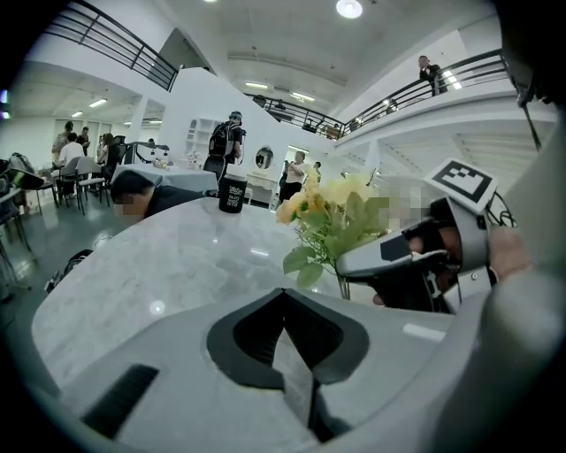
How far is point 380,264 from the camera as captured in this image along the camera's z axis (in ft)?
0.333

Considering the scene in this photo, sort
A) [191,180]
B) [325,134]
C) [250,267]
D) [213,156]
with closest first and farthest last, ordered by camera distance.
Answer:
[250,267]
[191,180]
[213,156]
[325,134]

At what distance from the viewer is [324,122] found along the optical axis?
168.93 inches

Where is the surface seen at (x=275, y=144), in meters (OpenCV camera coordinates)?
(-0.200, -2.004, 3.155)

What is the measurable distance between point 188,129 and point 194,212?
3884 millimetres

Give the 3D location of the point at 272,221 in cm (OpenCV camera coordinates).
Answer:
(-3.8, -0.3, 48.0)

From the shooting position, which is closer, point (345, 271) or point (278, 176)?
point (345, 271)

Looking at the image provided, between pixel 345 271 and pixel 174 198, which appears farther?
pixel 174 198

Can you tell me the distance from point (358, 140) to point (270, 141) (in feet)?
7.785

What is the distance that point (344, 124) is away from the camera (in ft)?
13.310

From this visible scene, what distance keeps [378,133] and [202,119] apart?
163.27 inches

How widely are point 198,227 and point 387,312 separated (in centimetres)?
35.1

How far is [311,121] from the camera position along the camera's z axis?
13.853 ft

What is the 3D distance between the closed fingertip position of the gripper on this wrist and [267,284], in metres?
0.104

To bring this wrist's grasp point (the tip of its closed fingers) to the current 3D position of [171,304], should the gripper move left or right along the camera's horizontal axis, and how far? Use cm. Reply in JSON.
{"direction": "left", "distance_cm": 13.6}

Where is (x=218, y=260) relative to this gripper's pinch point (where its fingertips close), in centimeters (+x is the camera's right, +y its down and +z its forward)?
(-11.9, 1.3, 10.3)

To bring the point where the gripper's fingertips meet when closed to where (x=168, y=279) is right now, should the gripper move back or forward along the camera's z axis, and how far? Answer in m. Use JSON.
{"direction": "forward", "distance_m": 0.030}

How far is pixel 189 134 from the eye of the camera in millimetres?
2632

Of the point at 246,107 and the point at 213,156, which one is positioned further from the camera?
the point at 246,107

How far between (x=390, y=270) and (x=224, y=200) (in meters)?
0.443

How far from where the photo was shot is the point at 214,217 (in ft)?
1.205

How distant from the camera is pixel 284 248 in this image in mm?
324

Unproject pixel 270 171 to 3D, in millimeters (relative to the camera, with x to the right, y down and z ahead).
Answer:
(-336, -1321, 3306)

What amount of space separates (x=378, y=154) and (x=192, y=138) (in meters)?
4.531

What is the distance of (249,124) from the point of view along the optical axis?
284.0 cm

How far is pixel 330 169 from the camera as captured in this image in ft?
16.050

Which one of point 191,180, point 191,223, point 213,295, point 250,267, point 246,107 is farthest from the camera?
point 246,107
